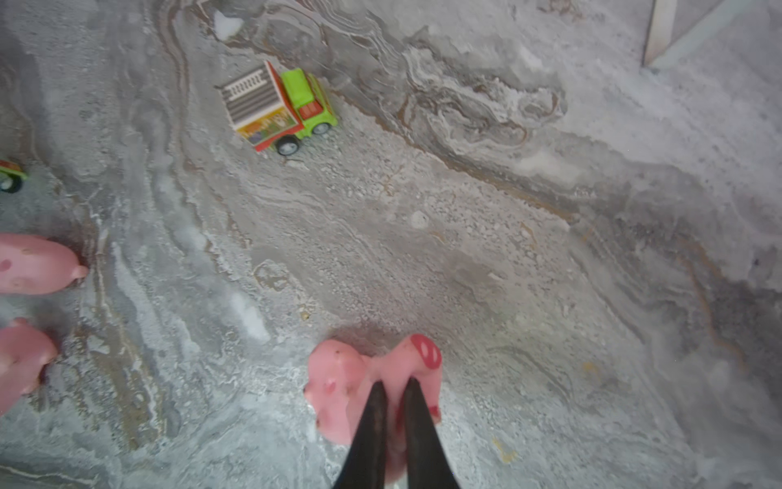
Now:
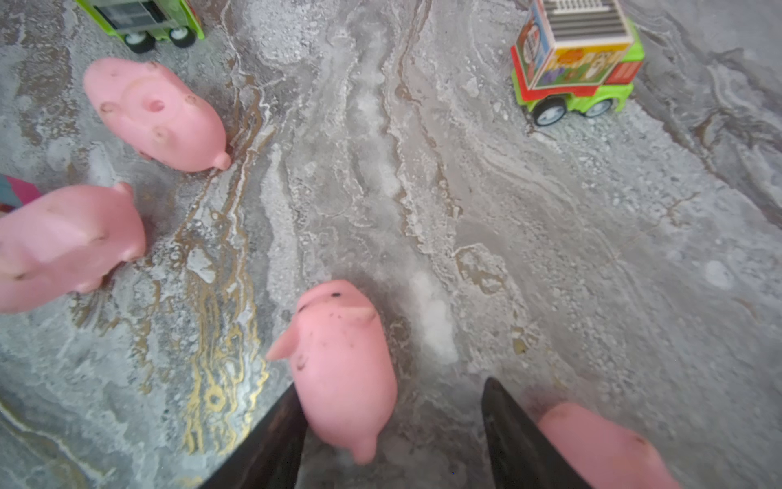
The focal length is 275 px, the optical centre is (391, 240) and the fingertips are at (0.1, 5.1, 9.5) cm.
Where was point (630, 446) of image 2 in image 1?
[334, 356]
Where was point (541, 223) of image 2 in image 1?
[304, 229]
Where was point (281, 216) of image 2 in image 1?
[136, 293]
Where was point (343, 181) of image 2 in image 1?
[168, 251]
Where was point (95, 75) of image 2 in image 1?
out of view
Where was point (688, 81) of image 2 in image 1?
[390, 73]
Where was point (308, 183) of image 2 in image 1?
[145, 262]
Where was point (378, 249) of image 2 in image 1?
[205, 289]
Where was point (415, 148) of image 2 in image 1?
[209, 207]
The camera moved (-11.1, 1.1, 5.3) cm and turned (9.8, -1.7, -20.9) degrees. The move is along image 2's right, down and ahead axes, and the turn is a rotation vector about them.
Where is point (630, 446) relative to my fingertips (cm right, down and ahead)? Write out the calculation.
Same point in image 1: (334, 356)
Lens distortion: small
Without the rotation = (334, 356) rotated by (-9.8, 1.7, 20.9) degrees = (289, 384)
Parallax in x = 289 - 630 = -341 px
Pixels from centre = 289 - 391 = -102 px
Depth = (focal length · move right - pixels from centre · move ahead) / parallax = (275 · (-11.1) - (-102) · 5.3) / (-341) = (-3052.5 - (-540.6)) / (-341) = -2511.9 / (-341) = 7.4 cm
Right of the camera ≈ 6.4 cm
Down from the camera ≈ 5.2 cm
Offset = (right, down, depth) - fingertips = (6.4, 5.2, 7.4) - (0.1, 5.1, 9.5) = (6.3, 0.1, -2.1) cm
If I closed now, would that point be between the fingertips? no
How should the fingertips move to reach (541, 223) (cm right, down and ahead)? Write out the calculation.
Same point in image 1: (304, 229)
Lens distortion: small
Without the rotation = (304, 229) rotated by (-9.8, 1.7, 20.9) degrees = (314, 246)
Parallax in x = 314 - 541 = -227 px
Pixels from centre = 314 - 391 = -77 px
Depth = (focal length · move right - pixels from centre · move ahead) / parallax = (275 · (-11.1) - (-77) · 5.3) / (-227) = (-3052.5 - (-408.1)) / (-227) = -2644.4 / (-227) = 11.6 cm
Right of the camera = (x - centre x) · depth / focal length = (541 - 391) · 11.6 / 275 = 6.3 cm
Down from the camera = (y - centre y) · depth / focal length = (223 - 240) · 11.6 / 275 = -0.7 cm
Offset = (right, down, depth) - fingertips = (6.3, -0.7, 11.6) - (0.1, 5.1, 9.5) = (6.2, -5.8, 2.1) cm
If I closed now, would that point be between the fingertips? no
